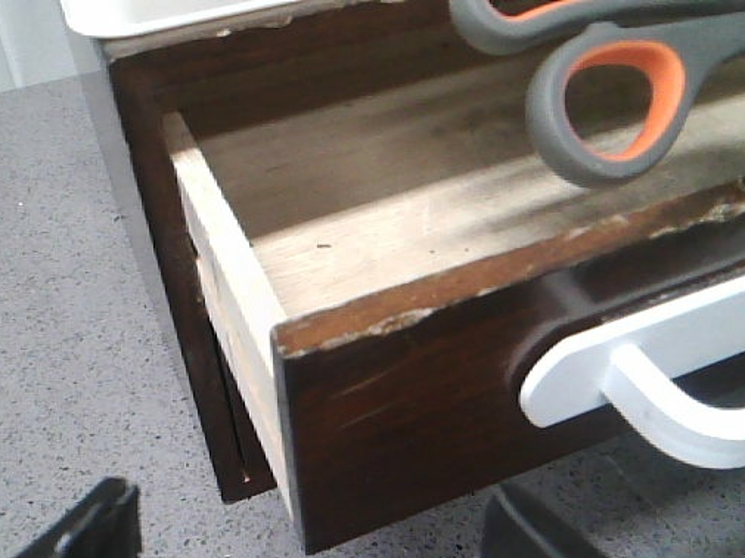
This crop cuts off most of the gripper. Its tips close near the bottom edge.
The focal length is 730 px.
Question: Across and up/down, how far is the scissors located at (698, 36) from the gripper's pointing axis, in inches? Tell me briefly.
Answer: It's 4.5 in right and 3.0 in up.

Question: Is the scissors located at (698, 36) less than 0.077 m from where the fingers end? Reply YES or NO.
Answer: NO

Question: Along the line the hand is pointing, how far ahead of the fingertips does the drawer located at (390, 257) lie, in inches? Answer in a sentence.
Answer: Along where the gripper points, the separation between its tips and the drawer located at (390, 257) is 6.5 in.

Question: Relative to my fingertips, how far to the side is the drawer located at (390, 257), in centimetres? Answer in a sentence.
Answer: I need to move sideways to line up with the drawer located at (390, 257), and the move is 3.2 cm right.

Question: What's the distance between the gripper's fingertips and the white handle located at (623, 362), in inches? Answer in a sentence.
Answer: The Euclidean distance from the gripper fingertips to the white handle located at (623, 362) is 3.4 in.

